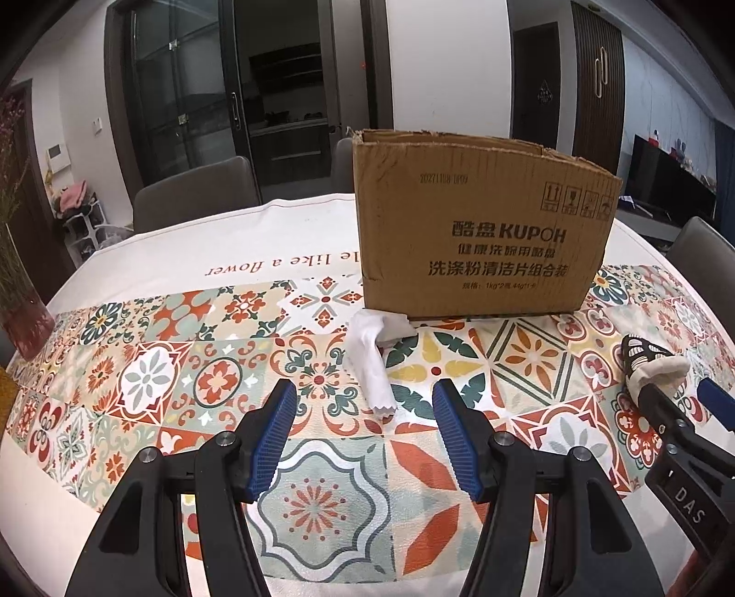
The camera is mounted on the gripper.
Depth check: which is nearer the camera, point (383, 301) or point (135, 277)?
Closer: point (383, 301)

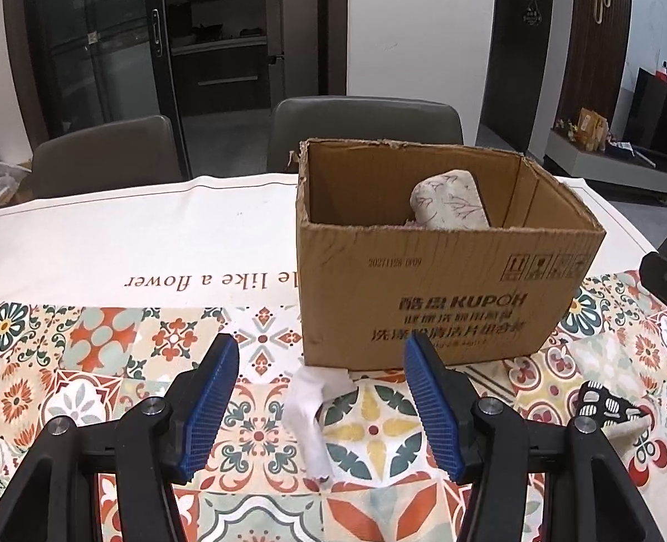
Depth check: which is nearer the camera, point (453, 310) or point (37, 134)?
Closer: point (453, 310)

